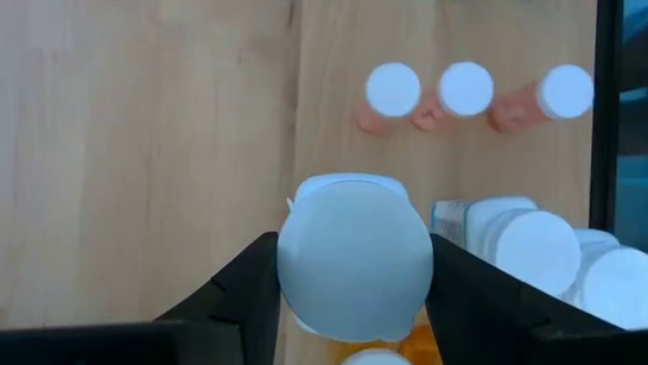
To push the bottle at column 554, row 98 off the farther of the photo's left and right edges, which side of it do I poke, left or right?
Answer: right
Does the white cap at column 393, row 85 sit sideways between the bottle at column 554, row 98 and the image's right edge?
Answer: no
